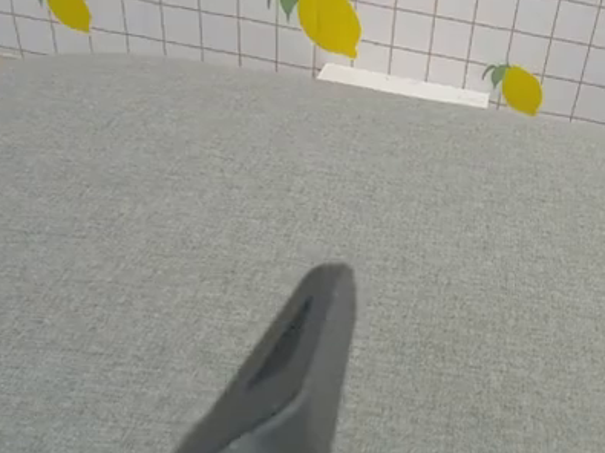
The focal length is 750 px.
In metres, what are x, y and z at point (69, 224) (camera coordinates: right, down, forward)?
(-0.094, -0.002, 0.337)

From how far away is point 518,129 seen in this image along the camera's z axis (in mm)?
420

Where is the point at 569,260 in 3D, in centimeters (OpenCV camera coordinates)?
(11.6, 1.4, 31.0)

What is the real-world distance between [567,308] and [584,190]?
9.9 cm

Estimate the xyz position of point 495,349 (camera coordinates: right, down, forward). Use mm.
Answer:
(71, 45, 267)

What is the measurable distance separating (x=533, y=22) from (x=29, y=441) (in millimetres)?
801

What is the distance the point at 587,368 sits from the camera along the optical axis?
0.26 m

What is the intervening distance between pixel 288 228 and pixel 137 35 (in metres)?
0.79

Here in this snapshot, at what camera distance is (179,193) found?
35.3cm

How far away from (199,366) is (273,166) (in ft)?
0.44

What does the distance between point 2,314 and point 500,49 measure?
76.1 cm

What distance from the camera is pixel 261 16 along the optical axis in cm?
98.2

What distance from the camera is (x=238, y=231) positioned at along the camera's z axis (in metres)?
0.33

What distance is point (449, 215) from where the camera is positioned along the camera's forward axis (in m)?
0.34

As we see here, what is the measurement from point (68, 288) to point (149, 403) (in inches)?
2.75

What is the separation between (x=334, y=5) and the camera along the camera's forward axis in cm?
94.6

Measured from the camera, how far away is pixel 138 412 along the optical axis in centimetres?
25.3

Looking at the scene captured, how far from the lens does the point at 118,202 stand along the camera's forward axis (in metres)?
0.35
